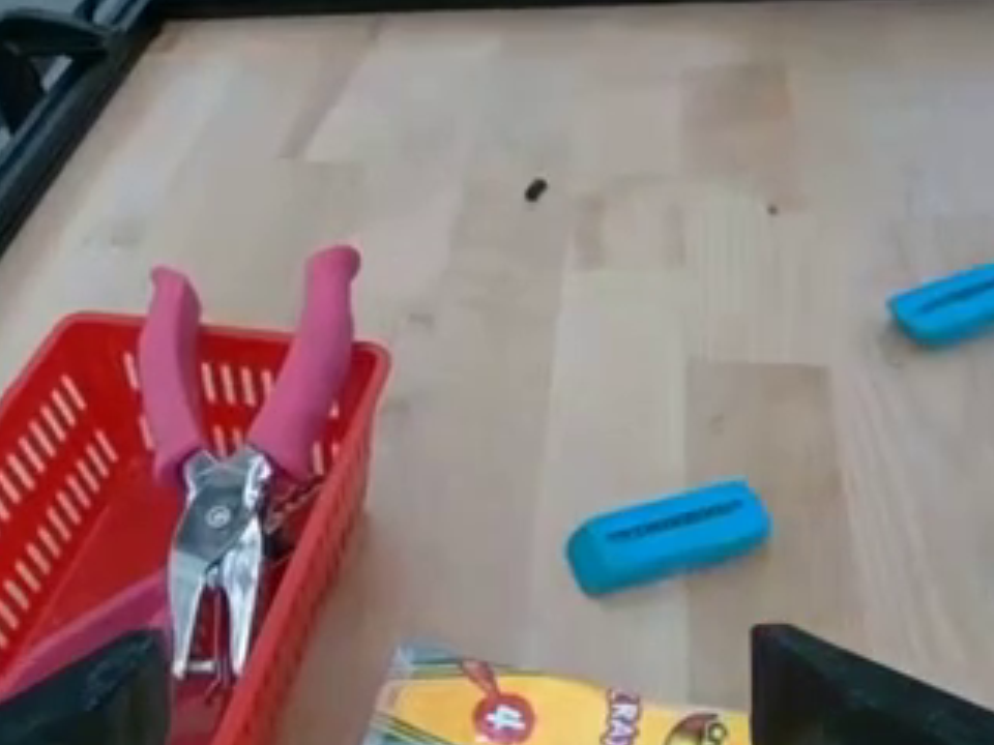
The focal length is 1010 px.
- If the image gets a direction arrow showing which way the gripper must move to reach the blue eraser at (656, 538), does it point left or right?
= right
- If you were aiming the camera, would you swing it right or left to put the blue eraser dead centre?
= right
